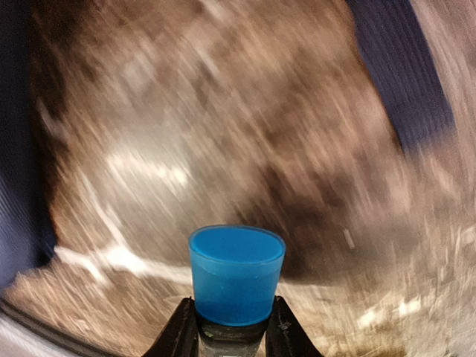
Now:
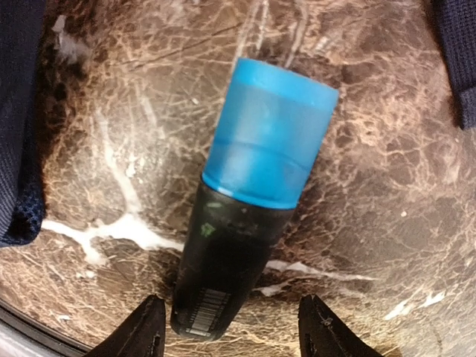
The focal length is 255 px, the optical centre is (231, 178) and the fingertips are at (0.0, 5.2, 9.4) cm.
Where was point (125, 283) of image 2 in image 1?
[126, 299]
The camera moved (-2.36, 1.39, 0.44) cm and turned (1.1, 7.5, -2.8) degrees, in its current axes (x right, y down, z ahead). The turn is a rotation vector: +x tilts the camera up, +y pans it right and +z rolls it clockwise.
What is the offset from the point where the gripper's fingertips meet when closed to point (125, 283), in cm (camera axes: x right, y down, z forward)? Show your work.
In image 1: (126, 299)
Lens distortion: too large to triangulate
Estimated depth: about 9.7 cm
Right of the camera: about -4.6 cm
Down from the camera: about 4.5 cm
Offset = (right, down, depth) - fingertips = (-4.6, 4.5, 9.7) - (0.0, 5.2, 9.4) = (-4.6, -0.7, 0.3) cm
Would closing now pinch that exact spot? maybe
